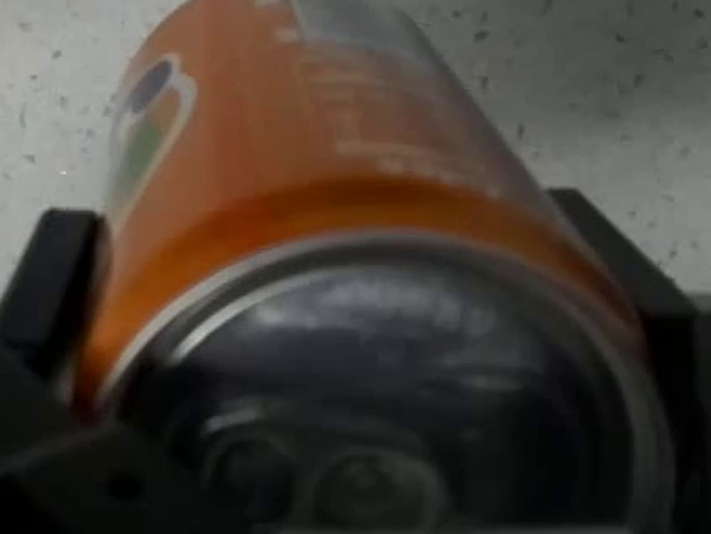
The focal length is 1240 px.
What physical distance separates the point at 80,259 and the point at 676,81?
207mm

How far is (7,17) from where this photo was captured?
0.273 metres

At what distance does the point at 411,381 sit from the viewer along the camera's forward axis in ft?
0.406

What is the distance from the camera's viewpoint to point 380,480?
12.4 cm

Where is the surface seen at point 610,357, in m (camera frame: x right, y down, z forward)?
(0.023, 0.008, 0.127)

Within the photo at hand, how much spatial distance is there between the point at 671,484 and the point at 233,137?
0.055 metres

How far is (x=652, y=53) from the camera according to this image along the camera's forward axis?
0.311 meters

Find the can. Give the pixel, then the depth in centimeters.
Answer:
[320, 117], 13.6 centimeters

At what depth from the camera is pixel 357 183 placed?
122mm

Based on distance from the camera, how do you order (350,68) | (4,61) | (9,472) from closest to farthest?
1. (9,472)
2. (350,68)
3. (4,61)

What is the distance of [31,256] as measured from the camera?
0.143 meters

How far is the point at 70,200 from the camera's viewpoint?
11.84 inches

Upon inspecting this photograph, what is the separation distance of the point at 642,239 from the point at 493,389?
0.222m

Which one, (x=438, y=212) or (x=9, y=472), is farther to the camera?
(x=438, y=212)

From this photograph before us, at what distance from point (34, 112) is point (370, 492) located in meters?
0.189

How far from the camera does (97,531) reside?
0.091 m

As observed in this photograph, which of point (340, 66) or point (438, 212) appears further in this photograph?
point (340, 66)

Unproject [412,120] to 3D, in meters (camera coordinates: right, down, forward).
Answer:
(0.006, -0.016, 0.139)
